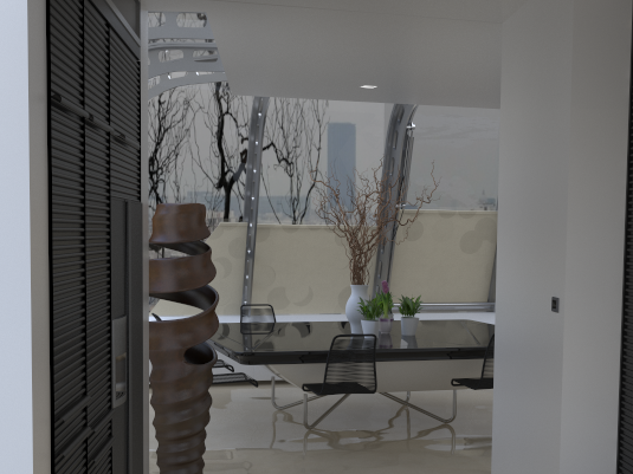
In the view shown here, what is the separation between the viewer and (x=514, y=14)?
19.8ft

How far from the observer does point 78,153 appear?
3.99m

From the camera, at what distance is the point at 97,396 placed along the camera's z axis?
4.38 meters

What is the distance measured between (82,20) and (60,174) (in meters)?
0.74

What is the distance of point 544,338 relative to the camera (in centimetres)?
516

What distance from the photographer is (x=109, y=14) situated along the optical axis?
15.3 ft

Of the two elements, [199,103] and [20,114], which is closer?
[20,114]

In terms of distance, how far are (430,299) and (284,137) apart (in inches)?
104

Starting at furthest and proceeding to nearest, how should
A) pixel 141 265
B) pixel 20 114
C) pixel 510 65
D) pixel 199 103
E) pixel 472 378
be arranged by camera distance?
pixel 199 103 → pixel 472 378 → pixel 510 65 → pixel 141 265 → pixel 20 114

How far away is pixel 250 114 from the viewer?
11.1 m

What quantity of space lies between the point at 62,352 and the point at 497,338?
328 cm

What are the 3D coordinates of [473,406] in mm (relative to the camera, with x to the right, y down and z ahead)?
(1518, 1630, 9997)

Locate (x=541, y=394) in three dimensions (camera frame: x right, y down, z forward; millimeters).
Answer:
(1128, 789, 5200)

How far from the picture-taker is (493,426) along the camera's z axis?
20.6ft

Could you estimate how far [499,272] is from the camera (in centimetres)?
623

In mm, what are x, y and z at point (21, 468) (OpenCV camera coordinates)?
(-908, 714, 3206)

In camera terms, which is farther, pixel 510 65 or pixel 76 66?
pixel 510 65

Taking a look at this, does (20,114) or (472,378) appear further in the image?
(472,378)

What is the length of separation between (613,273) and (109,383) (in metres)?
2.36

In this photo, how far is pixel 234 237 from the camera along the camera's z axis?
448 inches

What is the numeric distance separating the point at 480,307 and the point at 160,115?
14.4 feet

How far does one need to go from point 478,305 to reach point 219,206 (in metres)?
3.34

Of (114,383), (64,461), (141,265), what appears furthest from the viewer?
(141,265)
